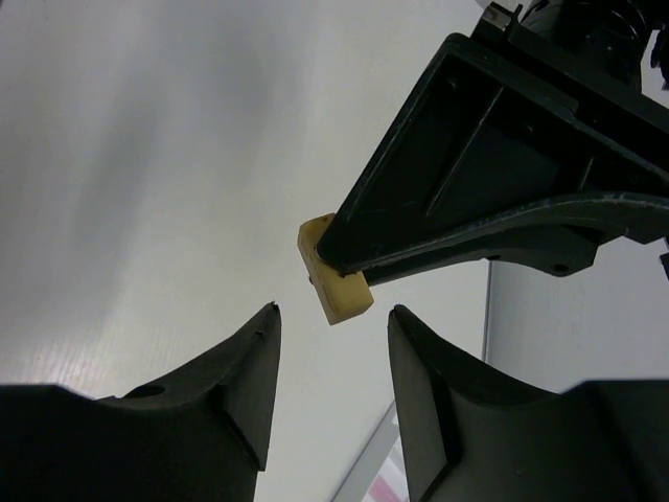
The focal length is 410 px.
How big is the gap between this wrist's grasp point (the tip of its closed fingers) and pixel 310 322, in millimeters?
327

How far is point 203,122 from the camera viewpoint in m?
0.402

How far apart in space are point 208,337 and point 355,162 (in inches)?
11.13

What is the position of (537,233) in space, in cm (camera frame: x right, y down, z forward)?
(7.6, -0.9, 16.0)

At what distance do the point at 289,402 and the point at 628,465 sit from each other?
17.45 inches

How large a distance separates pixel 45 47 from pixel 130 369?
268mm

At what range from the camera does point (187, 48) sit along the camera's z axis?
39.6cm

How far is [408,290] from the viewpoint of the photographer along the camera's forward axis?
22.84 inches

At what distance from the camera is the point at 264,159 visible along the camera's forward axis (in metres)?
0.444

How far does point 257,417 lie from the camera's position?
0.345 ft

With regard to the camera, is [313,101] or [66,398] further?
[313,101]

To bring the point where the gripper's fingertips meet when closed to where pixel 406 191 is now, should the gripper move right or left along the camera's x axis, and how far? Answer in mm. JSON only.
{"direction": "right", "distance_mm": 24}

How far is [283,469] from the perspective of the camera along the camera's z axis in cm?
43.5

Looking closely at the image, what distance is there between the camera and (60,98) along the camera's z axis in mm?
326

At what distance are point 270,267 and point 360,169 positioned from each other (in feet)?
0.609

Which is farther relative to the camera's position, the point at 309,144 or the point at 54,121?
the point at 309,144

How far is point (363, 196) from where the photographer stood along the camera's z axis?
13.4 centimetres

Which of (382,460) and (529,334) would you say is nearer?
(382,460)

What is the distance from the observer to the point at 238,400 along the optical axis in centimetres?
8.6

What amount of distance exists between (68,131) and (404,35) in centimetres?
48.3

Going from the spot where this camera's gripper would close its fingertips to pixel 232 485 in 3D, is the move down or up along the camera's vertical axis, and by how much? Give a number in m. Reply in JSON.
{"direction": "down", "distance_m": 0.024}

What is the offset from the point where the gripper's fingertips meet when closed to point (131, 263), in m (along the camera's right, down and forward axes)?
(-0.179, -0.016, 0.204)

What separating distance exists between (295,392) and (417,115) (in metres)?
0.377

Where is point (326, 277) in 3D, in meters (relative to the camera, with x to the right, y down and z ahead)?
(-0.005, 0.007, 0.131)

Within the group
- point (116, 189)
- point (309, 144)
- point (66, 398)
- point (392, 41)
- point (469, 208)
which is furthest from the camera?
point (392, 41)

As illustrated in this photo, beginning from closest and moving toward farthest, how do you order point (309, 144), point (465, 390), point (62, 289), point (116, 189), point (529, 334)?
point (465, 390) < point (62, 289) < point (116, 189) < point (309, 144) < point (529, 334)

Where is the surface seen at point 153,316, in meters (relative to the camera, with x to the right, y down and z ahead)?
(-0.167, 0.053, 0.362)
